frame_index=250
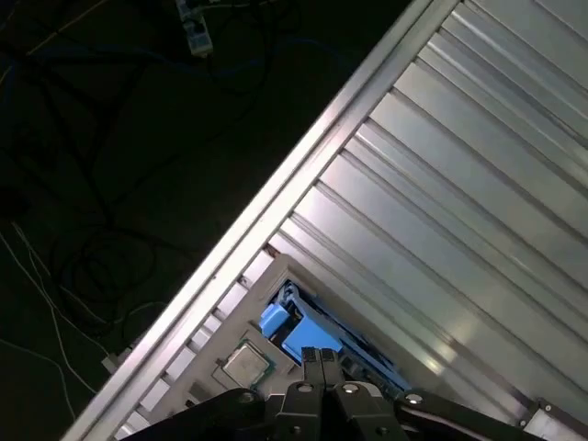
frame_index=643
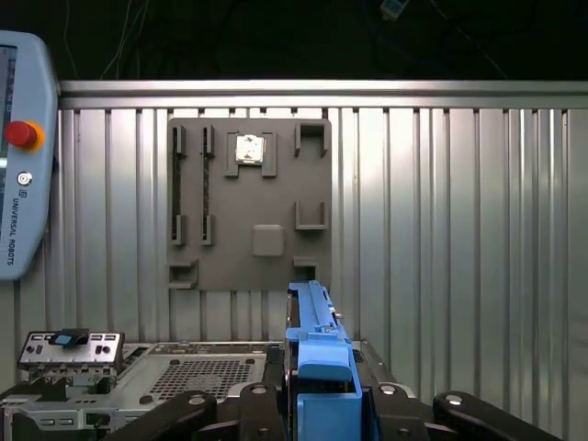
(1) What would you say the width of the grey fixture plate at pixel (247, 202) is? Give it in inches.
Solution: About 7.6 inches
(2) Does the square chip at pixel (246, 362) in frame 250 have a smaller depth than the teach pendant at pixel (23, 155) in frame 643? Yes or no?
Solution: Yes
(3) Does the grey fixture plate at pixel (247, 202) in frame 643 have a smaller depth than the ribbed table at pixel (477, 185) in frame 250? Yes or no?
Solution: No
